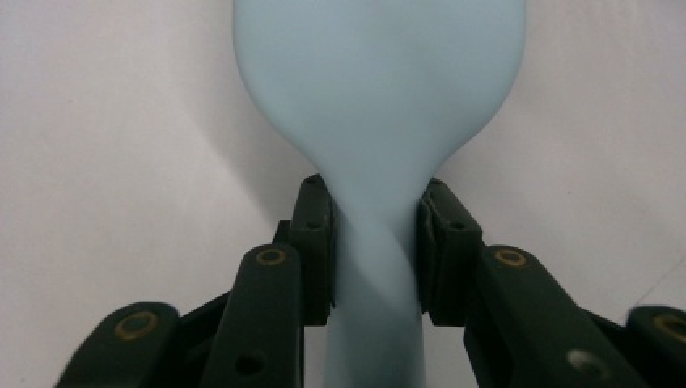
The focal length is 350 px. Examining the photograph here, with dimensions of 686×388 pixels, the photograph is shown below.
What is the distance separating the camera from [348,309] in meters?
0.09

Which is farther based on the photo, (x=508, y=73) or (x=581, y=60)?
(x=581, y=60)

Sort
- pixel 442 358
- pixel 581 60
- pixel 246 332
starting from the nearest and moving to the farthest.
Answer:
pixel 246 332 → pixel 442 358 → pixel 581 60

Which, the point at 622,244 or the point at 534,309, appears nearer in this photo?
the point at 534,309

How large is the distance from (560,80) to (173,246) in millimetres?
155

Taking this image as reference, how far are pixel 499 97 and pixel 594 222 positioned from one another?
3.21 inches

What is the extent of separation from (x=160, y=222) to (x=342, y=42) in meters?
0.09

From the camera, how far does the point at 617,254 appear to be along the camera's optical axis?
0.12 metres

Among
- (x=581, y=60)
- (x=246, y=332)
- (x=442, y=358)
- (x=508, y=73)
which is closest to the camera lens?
(x=246, y=332)

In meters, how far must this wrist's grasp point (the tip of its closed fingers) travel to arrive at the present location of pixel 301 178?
0.03

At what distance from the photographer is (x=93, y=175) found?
124 millimetres

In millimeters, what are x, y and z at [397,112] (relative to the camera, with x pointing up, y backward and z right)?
(17, -74, 12)

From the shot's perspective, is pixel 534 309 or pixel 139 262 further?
pixel 139 262

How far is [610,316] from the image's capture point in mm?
121

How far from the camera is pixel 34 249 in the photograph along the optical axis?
0.393 feet

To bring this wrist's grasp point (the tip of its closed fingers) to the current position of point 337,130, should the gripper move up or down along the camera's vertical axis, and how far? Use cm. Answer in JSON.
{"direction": "up", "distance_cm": 2.0}

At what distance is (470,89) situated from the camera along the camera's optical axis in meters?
0.07

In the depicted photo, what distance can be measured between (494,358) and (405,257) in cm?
3.0

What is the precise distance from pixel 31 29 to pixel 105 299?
105mm

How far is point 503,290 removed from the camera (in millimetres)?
62

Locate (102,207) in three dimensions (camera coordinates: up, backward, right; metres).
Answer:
(-0.005, -0.122, -0.084)

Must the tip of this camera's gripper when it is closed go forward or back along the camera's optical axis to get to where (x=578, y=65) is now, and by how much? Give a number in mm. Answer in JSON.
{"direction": "forward", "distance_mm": 23}

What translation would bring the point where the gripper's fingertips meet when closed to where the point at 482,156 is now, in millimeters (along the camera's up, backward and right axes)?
(20, -16, 43)

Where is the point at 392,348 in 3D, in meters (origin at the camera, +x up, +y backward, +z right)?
(-0.038, -0.087, 0.012)

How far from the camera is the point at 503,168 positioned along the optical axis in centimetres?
12.8

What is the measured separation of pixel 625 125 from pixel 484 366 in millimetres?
118

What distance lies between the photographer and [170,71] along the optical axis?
5.14 inches
